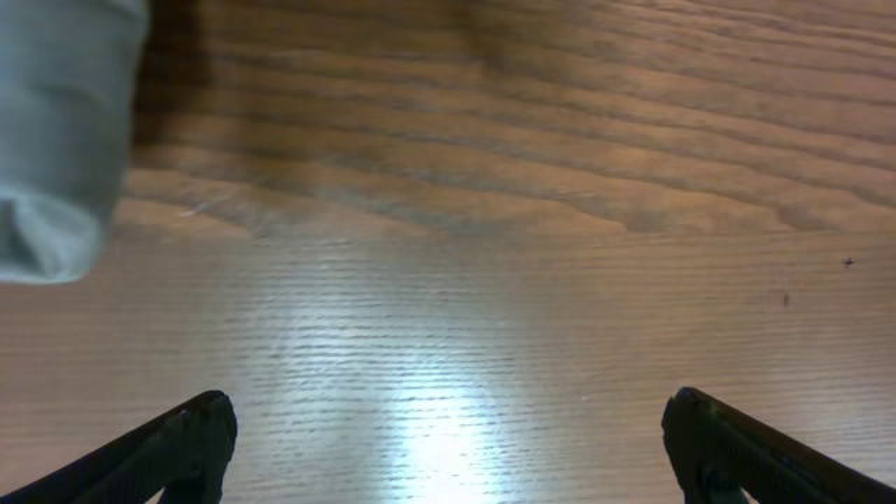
Q: How far from the tips of my gripper is the garment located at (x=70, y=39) in cm? Digits only.
A: 11.9
